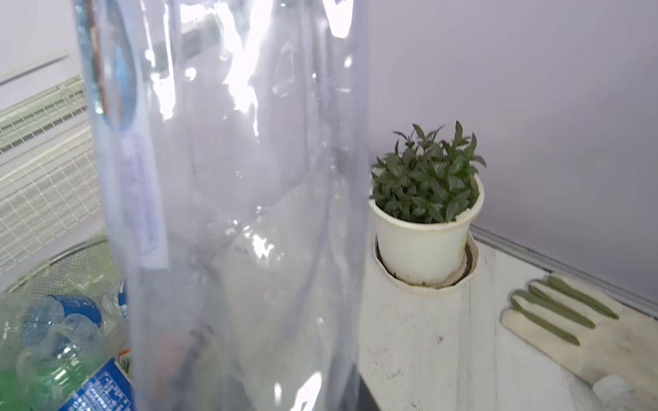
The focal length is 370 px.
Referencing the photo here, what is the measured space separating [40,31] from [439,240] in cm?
58.8

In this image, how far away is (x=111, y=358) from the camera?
0.947 ft

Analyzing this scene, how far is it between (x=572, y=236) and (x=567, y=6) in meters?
0.34

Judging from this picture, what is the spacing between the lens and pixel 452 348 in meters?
0.58

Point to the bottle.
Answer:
[240, 164]

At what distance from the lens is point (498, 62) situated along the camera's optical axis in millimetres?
581

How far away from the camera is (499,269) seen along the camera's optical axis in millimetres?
660

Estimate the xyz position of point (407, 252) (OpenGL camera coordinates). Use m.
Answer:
(0.112, -0.063, -0.598)

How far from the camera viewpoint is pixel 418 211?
22.15 inches

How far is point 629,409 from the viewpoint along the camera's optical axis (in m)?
0.48

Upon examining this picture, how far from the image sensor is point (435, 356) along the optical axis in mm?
569

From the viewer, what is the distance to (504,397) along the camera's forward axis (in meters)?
0.53

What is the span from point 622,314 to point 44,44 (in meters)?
0.82

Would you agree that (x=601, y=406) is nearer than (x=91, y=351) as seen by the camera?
No

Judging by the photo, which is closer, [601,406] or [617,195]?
[601,406]

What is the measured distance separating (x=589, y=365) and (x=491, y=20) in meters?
0.43

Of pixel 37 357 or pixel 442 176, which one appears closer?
pixel 37 357

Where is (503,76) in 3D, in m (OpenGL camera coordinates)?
(0.252, 0.182, -0.590)
